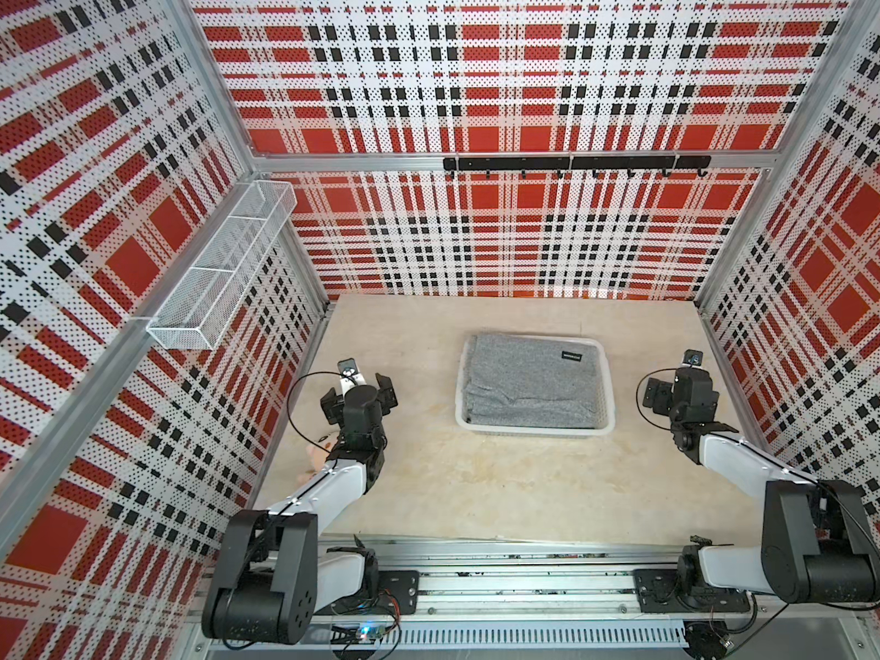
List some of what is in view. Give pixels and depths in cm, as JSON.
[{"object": "black hook rail", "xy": [487, 165], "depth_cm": 90.6}, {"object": "white wire mesh shelf", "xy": [198, 313], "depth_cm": 70.1}]
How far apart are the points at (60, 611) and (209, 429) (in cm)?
32.4
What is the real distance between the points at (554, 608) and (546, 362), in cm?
49.1
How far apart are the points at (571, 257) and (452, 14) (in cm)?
64.6
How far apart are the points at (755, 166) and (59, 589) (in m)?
1.45
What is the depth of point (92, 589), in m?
0.56
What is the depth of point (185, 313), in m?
0.69
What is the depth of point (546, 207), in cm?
104.5
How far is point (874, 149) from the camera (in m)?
0.71
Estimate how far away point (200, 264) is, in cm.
72.1
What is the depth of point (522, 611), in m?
0.74
